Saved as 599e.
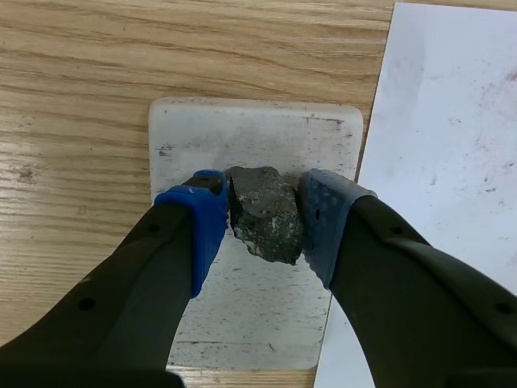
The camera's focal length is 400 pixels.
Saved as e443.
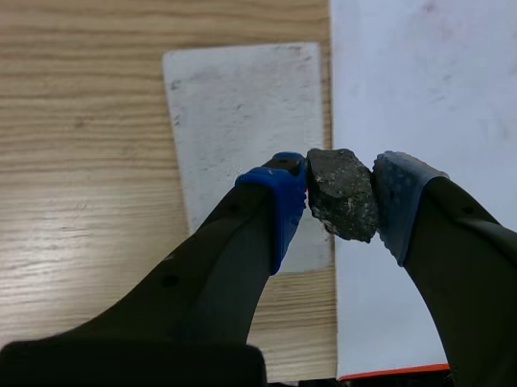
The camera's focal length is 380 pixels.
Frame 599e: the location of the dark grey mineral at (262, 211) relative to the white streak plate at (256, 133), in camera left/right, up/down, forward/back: 0.003m to the right, 0.022m down and 0.011m forward
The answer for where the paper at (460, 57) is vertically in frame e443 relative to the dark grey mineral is up.
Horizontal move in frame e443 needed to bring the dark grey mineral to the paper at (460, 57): right.
